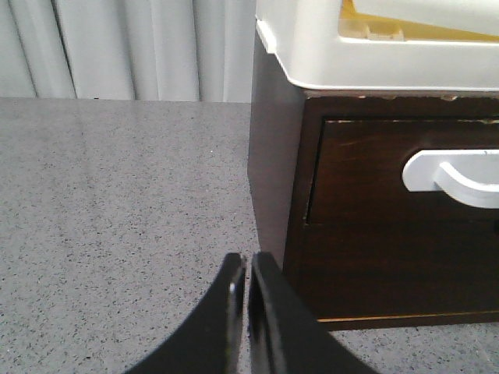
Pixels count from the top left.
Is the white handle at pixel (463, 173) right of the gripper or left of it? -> right
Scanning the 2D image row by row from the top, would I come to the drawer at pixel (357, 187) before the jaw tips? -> yes
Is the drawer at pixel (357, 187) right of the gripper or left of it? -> right
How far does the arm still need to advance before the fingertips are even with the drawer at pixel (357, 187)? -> about 13.1 cm
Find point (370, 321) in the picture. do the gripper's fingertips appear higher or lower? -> higher
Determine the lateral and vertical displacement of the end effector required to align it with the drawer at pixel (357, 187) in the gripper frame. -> 7.2 cm to the right / 2.5 cm down
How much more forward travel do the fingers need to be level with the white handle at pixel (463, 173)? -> about 12.3 cm
